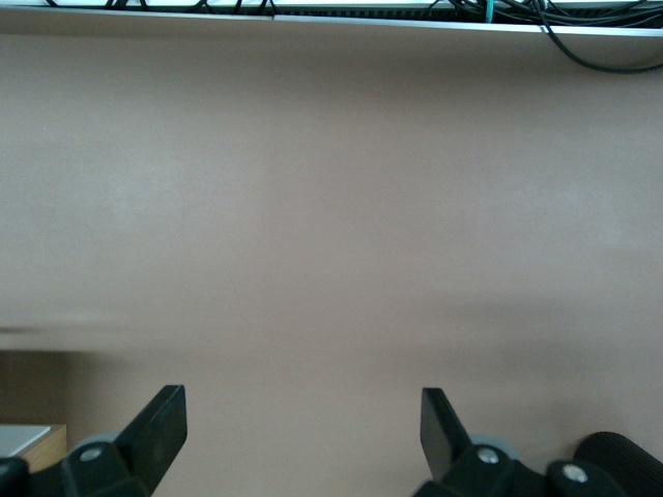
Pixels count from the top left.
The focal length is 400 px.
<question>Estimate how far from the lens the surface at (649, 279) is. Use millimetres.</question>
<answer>533 millimetres</answer>
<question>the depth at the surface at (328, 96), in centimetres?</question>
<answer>52.4 centimetres</answer>
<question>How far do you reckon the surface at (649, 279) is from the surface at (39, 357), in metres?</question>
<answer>0.828 metres</answer>
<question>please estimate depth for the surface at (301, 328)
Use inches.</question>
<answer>21.0 inches</answer>
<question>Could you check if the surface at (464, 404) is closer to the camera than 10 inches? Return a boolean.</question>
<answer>false</answer>
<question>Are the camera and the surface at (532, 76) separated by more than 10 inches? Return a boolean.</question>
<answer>true</answer>
